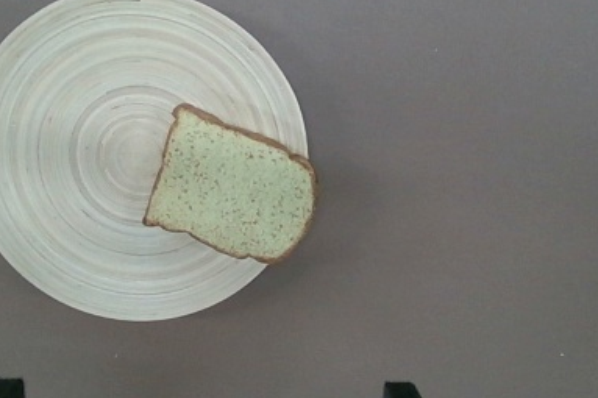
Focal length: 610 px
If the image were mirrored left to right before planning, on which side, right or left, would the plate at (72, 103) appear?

right

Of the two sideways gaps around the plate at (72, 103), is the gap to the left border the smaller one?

yes

